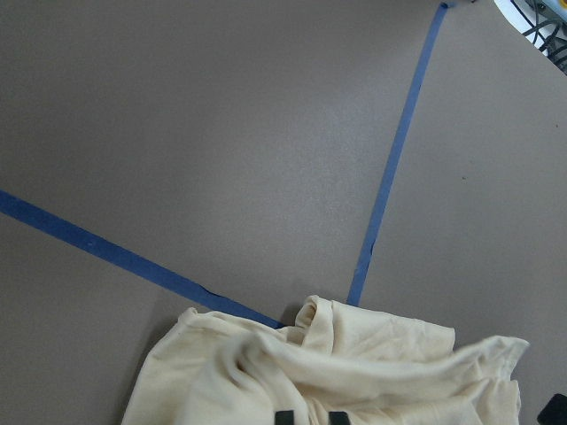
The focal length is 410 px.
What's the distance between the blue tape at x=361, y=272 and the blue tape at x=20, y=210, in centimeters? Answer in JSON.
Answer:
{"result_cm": 21.1}
